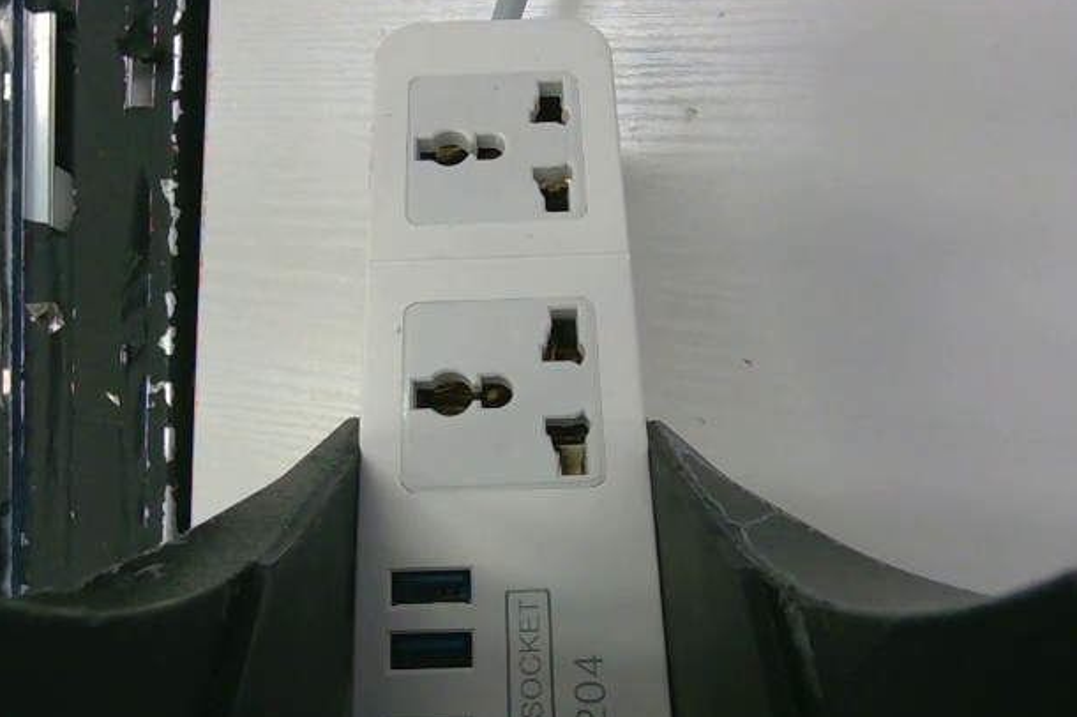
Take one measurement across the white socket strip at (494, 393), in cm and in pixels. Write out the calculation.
Actual size ≈ 4.7 cm
Opposite edges: (362, 393), (640, 393)
Size in the image = 640 - 362 = 278 px
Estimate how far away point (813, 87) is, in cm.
20.3
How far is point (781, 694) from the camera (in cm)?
7.0
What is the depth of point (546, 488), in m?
0.12
